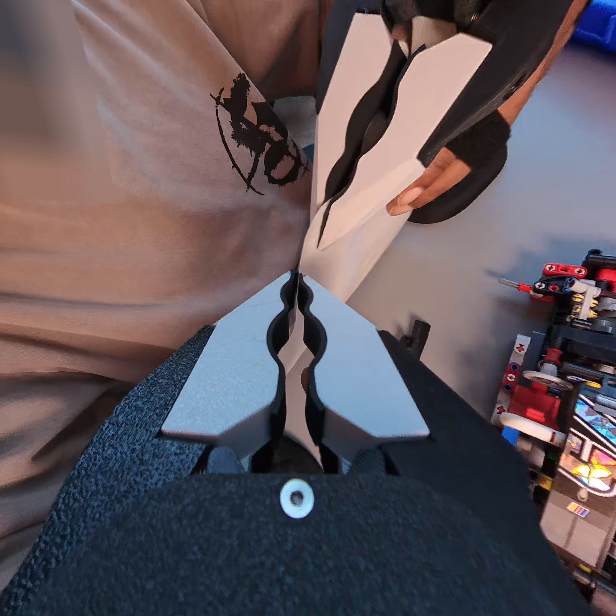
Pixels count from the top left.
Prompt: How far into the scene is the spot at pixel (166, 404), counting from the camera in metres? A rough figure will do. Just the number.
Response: 0.07

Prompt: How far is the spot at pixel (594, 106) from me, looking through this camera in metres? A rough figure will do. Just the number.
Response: 0.27

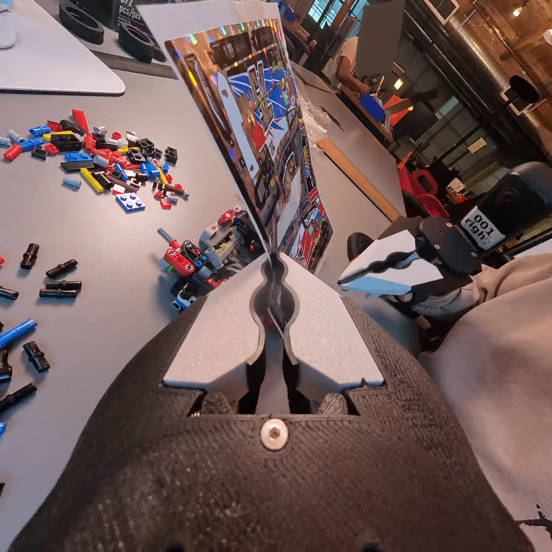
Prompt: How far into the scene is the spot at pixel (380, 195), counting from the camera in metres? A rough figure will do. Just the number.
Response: 0.68

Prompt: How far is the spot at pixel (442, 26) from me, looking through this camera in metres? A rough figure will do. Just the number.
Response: 4.51

